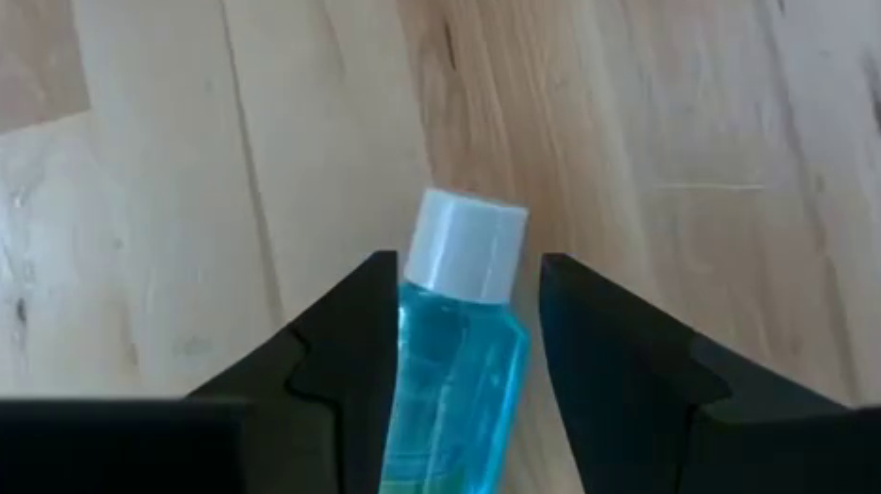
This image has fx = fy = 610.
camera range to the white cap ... 4.8 inches
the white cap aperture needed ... 0.9 inches
